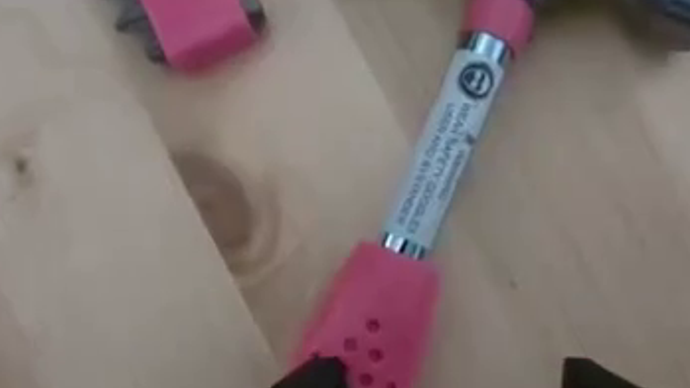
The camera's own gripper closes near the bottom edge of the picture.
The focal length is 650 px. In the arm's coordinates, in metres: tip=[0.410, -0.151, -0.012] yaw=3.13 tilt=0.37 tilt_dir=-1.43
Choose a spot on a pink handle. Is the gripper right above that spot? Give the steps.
Pink handle: pixel (370, 327)
Spot straight below the gripper: (447, 381)
Error right in the image ≈ -0.012 m
Error up in the image ≈ 0.010 m
Image right, in the arm's axes = (cos(yaw), sin(yaw)) = (cos(3.13), sin(3.13)) = (-1.000, 0.012)
Image up, in the arm's axes = (-sin(yaw), cos(yaw)) = (-0.012, -1.000)
Move = error right × image right + error up × image up = -0.012 × (-1.000, 0.012) + 0.010 × (-0.012, -1.000) = (0.012, -0.010) m
Goal = tip + move = (0.410, -0.151) + (0.012, -0.010) = (0.422, -0.161) m
Distance to move = √(0.012² + (-0.010)²) = 0.016 m
Lined up (within 0.02 m)? 0.016 < 0.02, so yes
